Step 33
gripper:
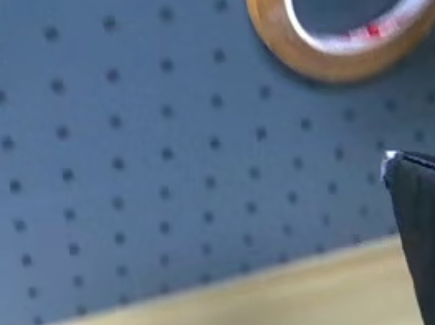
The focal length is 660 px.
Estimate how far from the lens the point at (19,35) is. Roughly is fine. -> about 246 mm
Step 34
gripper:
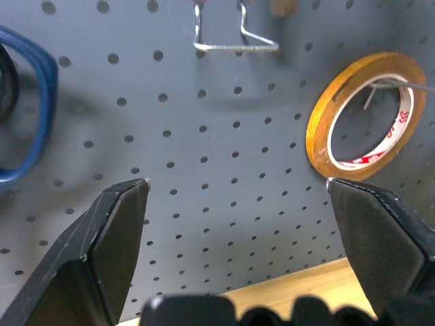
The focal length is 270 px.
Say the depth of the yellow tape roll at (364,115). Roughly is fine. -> about 219 mm
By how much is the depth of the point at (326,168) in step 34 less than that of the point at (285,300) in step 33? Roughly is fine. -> 149 mm
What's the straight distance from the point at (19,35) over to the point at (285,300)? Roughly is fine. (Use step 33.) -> about 216 mm
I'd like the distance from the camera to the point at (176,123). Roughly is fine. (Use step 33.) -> about 304 mm
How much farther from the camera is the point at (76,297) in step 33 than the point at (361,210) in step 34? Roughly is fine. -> 266 mm
